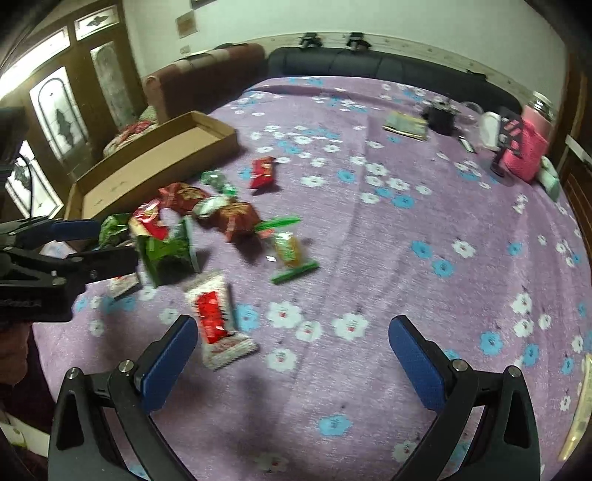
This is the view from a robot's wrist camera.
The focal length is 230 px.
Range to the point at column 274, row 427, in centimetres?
11.6cm
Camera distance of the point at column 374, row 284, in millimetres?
176mm
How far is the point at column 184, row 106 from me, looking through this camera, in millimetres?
1068mm
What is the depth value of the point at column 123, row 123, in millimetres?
2059mm
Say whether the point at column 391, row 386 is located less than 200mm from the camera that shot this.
yes
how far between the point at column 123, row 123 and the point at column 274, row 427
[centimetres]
350.1cm
